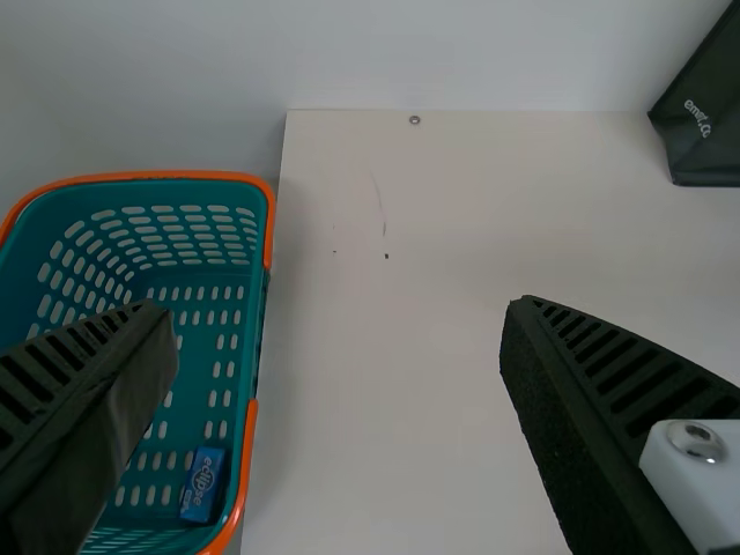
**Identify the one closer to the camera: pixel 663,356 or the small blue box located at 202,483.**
pixel 663,356

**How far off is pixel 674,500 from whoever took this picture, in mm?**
about 61 millimetres

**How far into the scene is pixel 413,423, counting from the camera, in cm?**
about 41.9 centimetres

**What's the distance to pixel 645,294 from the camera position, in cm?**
about 47.9 centimetres

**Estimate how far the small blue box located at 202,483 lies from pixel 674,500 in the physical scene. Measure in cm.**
about 53.7 centimetres

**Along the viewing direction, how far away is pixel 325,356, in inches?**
about 17.7 inches

